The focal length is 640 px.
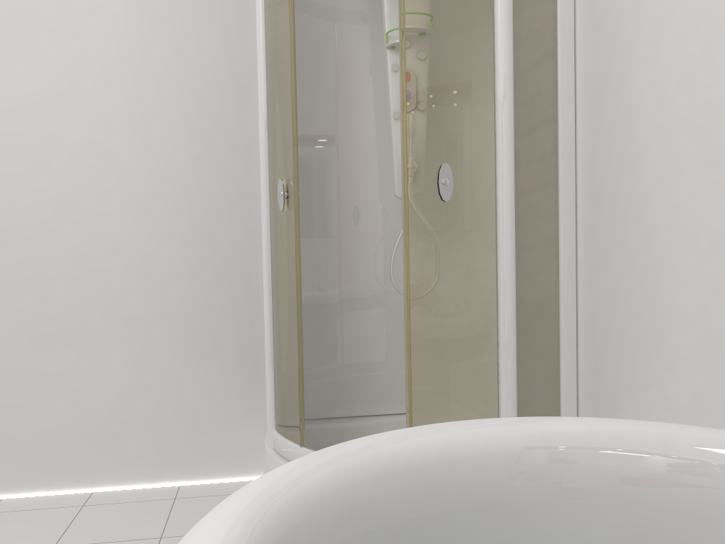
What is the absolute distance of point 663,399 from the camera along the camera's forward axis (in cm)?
148

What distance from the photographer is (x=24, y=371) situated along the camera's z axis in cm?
248

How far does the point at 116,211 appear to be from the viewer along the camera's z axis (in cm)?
251

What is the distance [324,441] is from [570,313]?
118 cm

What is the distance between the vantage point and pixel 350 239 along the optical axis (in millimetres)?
2631

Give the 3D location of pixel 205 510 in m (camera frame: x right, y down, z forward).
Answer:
(-0.57, 0.87, 2.33)

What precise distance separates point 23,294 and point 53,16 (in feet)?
3.52

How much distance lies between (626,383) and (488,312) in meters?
0.40

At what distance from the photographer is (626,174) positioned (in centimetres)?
161

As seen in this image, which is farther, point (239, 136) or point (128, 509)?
point (239, 136)

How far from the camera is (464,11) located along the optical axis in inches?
69.8

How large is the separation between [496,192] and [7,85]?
1.90 meters

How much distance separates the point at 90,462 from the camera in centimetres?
253

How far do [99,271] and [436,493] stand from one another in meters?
1.95

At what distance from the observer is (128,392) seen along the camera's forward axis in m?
2.54

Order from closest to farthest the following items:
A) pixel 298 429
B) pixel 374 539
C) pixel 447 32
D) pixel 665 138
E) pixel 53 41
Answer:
pixel 374 539, pixel 665 138, pixel 447 32, pixel 298 429, pixel 53 41

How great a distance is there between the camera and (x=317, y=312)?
8.60 ft

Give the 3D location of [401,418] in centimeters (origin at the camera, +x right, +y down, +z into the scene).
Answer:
(16, 61, 264)

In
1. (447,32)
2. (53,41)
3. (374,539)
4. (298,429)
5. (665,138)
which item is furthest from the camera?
(53,41)

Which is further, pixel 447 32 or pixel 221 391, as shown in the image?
pixel 221 391

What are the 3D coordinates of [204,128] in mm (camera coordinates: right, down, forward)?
(-630, -571, 2551)

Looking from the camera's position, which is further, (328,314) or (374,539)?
(328,314)

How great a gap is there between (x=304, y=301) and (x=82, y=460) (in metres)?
1.07
